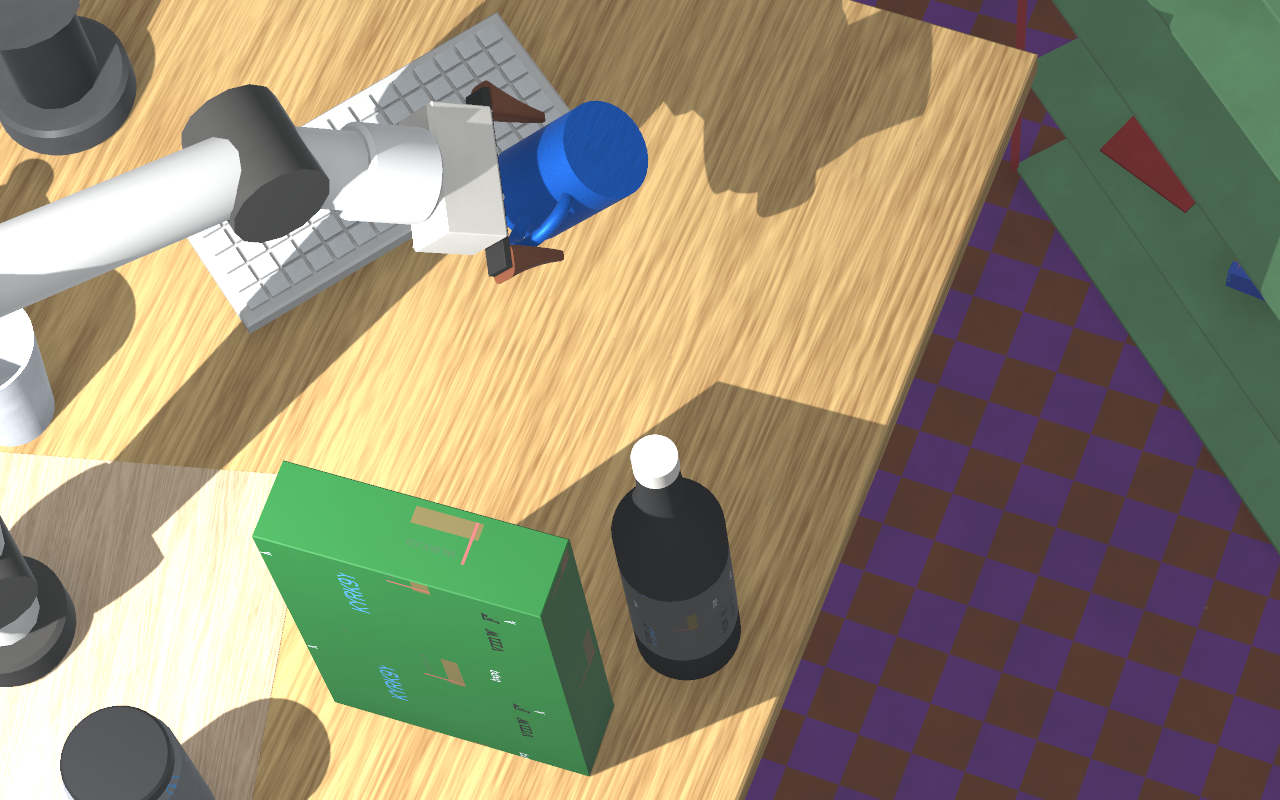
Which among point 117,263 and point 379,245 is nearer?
point 117,263

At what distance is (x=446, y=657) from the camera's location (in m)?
2.045

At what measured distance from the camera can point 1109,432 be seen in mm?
2999

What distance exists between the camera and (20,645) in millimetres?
2226

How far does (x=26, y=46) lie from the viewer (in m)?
2.313

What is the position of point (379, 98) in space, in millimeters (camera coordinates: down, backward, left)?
(-234, -2421, 203)

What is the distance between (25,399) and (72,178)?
0.235 metres

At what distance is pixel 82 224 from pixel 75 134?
507 mm

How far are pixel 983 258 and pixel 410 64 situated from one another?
0.847 m

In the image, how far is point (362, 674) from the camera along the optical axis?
7.026 ft

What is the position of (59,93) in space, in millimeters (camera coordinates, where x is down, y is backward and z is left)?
(-237, -2402, 448)

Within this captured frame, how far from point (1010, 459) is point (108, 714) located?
3.834 feet

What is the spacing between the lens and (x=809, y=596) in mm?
2230

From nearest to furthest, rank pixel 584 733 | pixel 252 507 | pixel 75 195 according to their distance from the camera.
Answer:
pixel 75 195
pixel 584 733
pixel 252 507

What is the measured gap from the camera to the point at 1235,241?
265.3 cm

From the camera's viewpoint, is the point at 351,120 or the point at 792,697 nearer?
the point at 351,120

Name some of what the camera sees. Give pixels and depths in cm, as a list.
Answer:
- box (439, 616): 197.3 cm
- mug (570, 171): 212.8 cm

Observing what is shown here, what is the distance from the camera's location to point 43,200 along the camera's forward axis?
95.53 inches
